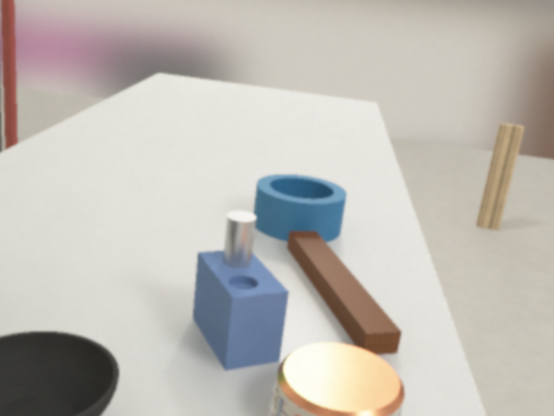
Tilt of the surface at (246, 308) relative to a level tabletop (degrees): 90
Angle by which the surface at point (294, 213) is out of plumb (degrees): 0
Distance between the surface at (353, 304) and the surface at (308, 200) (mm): 187
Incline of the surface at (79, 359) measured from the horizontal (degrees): 62
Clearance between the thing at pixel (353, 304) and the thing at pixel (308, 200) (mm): 11
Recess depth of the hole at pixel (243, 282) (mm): 7
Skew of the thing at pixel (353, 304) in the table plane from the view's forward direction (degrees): 18
